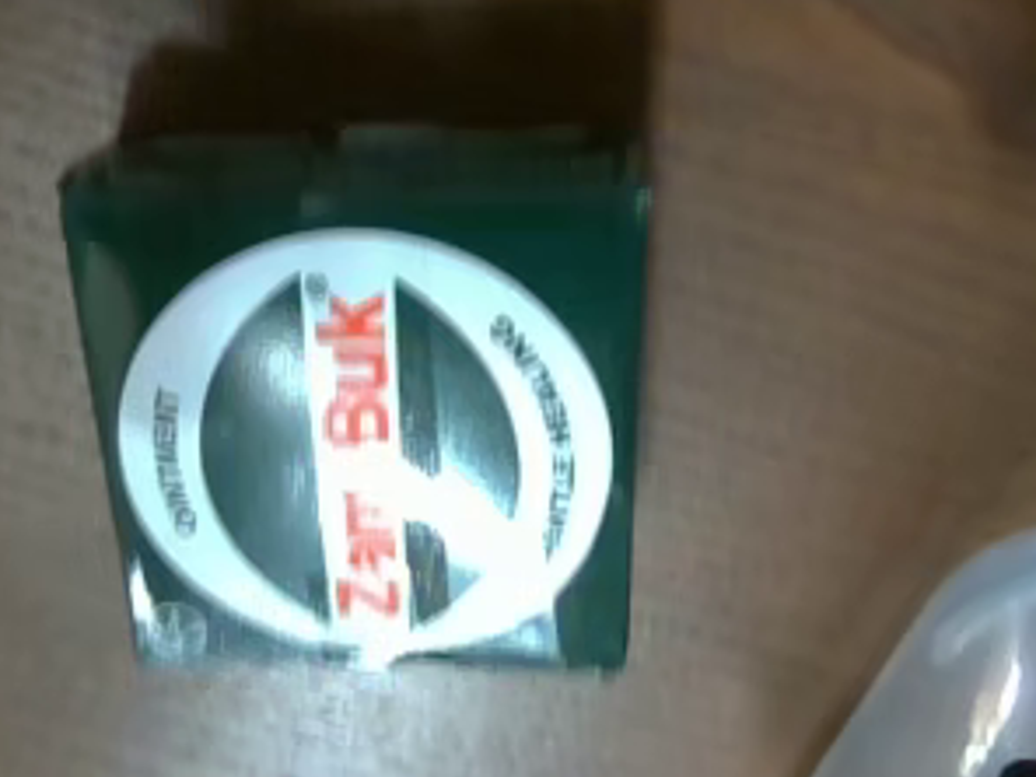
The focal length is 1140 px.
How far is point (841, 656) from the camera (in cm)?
17.1
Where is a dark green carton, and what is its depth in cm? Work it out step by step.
Position in the image: (358, 299)
Edges: (92, 399), (635, 399)
Apparent size = 635 - 92 = 543 px
Actual size ≈ 5.9 cm
Depth = focal length · actual size / apparent size = 1140 · 5.9 / 543 = 12.4 cm
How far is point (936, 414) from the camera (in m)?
0.15
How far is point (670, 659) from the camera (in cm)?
17.3
